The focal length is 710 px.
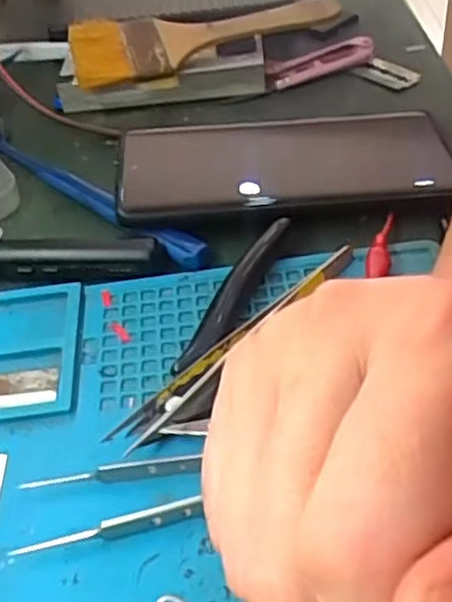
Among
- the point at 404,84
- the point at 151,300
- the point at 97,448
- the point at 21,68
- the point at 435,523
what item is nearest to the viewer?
the point at 435,523

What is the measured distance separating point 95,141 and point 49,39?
4.76 inches

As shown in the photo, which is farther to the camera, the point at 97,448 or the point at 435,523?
the point at 97,448

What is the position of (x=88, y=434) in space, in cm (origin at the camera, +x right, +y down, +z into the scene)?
(-5.0, 4.8, 26.0)

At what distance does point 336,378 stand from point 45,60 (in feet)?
1.369

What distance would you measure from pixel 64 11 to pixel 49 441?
402 millimetres

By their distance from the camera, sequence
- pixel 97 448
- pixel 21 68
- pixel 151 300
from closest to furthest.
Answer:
pixel 97 448 < pixel 151 300 < pixel 21 68

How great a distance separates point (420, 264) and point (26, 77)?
314 millimetres

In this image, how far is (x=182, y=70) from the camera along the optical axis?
0.414m

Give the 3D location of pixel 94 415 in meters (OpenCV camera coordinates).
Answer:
(-0.049, 0.043, 0.267)

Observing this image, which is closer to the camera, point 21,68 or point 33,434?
point 33,434

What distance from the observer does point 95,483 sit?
0.805 feet

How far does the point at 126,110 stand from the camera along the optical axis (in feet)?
1.400

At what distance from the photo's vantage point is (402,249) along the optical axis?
0.311m

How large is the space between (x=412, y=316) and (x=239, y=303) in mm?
176

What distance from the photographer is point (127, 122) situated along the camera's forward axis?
428 mm

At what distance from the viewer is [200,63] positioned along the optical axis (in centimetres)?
41.5

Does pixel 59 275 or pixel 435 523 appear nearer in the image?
pixel 435 523

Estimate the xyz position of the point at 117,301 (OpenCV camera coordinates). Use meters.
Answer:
(-0.047, 0.000, 0.309)

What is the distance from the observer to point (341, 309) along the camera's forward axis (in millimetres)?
135

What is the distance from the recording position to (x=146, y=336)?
0.960ft

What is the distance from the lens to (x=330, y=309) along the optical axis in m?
0.136

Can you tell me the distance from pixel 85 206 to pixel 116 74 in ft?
0.303
